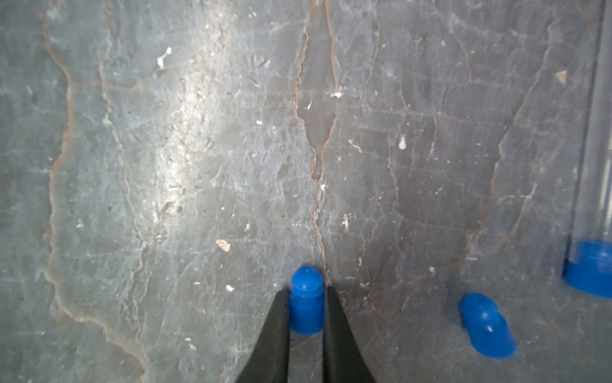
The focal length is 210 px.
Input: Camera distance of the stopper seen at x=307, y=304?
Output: 89 millimetres
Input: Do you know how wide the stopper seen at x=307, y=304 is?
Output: 15 millimetres
